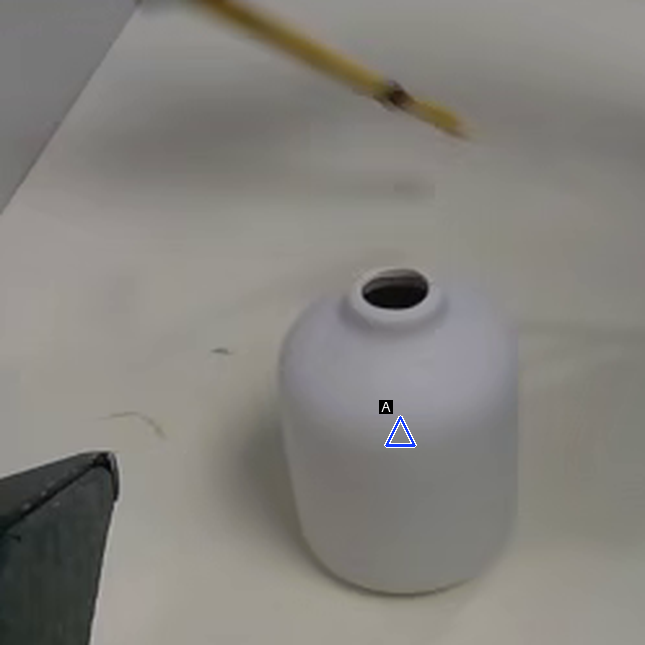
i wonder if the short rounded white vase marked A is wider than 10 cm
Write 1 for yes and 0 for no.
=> 0
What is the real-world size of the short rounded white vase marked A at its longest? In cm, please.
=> I'd guess 9 cm.
